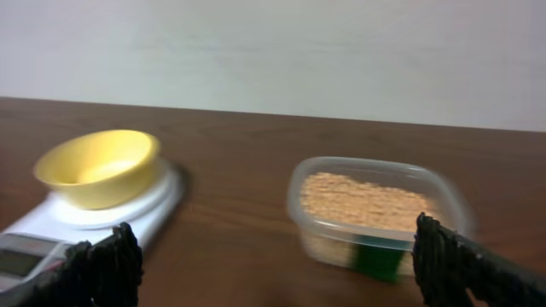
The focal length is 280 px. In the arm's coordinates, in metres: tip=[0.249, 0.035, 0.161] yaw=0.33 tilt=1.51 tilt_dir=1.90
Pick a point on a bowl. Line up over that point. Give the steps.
Bowl: at (99, 169)
Spot straight below the gripper: below the image
Error right in the image ≈ -0.227 m
Error up in the image ≈ 0.237 m
Image right, in the arm's axes = (cos(yaw), sin(yaw)) = (cos(0.33), sin(0.33)) = (0.946, 0.324)
Image up, in the arm's axes = (-sin(yaw), cos(yaw)) = (-0.324, 0.946)
Move = error right × image right + error up × image up = -0.227 × (0.946, 0.324) + 0.237 × (-0.324, 0.946) = (-0.292, 0.151) m
Target = tip + move = (0.249, 0.035) + (-0.292, 0.151) = (-0.043, 0.186) m
Distance to move = √((-0.292)² + 0.151²) = 0.329 m
Lined up before the move (within 0.02 m)? 0.329 ≥ 0.02, so no
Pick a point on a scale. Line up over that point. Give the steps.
Scale: at (57, 225)
Spot straight below the gripper: below the image
Error right in the image ≈ -0.242 m
Error up in the image ≈ 0.162 m
Image right, in the arm's axes = (cos(yaw), sin(yaw)) = (cos(0.33), sin(0.33)) = (0.946, 0.324)
Image up, in the arm's axes = (-sin(yaw), cos(yaw)) = (-0.324, 0.946)
Move = error right × image right + error up × image up = -0.242 × (0.946, 0.324) + 0.162 × (-0.324, 0.946) = (-0.281, 0.075) m
Target = tip + move = (0.249, 0.035) + (-0.281, 0.075) = (-0.032, 0.110) m
Distance to move = √((-0.281)² + 0.075²) = 0.291 m
Lined up before the move (within 0.02 m)? 0.291 ≥ 0.02, so no
